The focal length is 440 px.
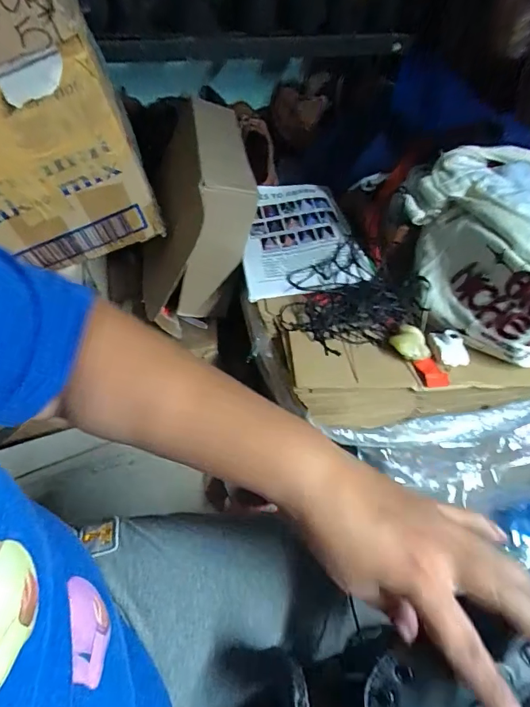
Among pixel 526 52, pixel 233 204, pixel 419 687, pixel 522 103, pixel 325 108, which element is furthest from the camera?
pixel 325 108

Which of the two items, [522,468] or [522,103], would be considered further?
[522,103]

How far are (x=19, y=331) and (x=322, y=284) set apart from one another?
361mm

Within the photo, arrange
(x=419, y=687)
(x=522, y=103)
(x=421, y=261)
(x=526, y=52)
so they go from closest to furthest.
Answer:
(x=419, y=687) < (x=421, y=261) < (x=526, y=52) < (x=522, y=103)

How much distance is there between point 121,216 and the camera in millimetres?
488

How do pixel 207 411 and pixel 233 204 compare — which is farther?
pixel 233 204

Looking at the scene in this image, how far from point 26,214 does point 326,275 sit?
1.095ft

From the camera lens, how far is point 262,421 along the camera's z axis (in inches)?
11.13

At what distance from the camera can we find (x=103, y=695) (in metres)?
0.199

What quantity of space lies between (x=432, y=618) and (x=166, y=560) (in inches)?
7.42

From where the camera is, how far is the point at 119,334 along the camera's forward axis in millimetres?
308

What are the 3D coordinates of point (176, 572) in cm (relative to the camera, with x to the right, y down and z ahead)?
(-6.5, 16.1, 32.1)

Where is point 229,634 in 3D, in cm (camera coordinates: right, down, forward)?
(-2.5, 19.6, 30.6)

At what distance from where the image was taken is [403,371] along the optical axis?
18.20 inches

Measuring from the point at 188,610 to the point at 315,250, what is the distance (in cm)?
43.6

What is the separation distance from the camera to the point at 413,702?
0.244 m

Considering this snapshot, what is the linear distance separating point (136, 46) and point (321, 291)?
0.579 metres

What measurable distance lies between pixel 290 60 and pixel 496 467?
73.1 centimetres

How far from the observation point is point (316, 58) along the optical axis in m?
0.772

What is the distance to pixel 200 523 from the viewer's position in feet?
1.204

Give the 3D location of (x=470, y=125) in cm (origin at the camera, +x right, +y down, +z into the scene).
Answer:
(39.3, -43.5, 83.7)

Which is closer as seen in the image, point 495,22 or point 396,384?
point 396,384

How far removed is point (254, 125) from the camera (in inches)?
28.31
